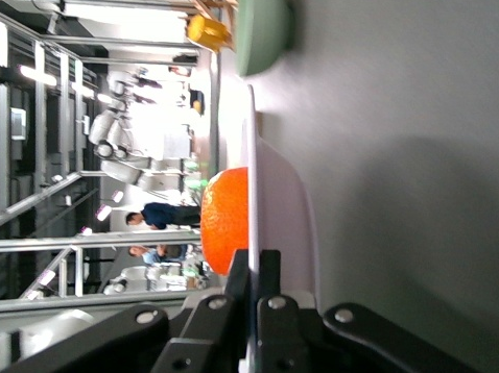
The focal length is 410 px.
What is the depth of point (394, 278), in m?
0.241
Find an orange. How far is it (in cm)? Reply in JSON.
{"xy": [224, 208], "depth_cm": 21.9}
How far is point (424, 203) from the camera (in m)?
0.214
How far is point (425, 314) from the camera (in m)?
0.210
